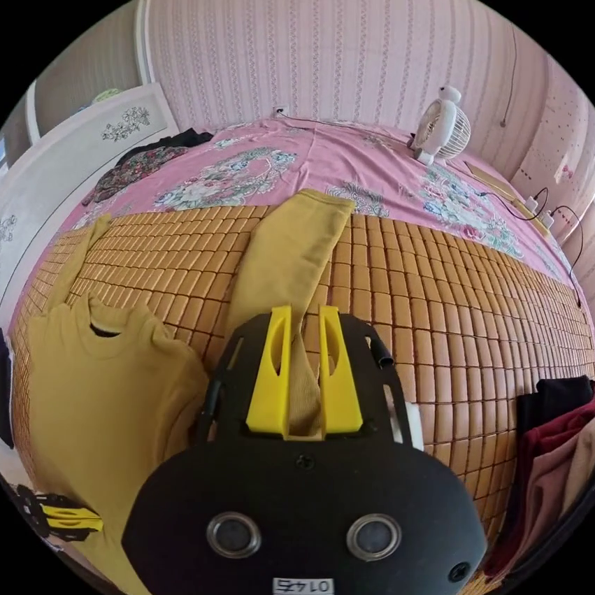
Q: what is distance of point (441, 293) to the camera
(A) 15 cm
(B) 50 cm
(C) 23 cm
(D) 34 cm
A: C
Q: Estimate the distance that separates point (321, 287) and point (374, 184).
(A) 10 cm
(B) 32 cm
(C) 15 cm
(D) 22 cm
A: B
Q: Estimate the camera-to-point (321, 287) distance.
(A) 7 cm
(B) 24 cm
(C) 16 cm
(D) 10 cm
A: B
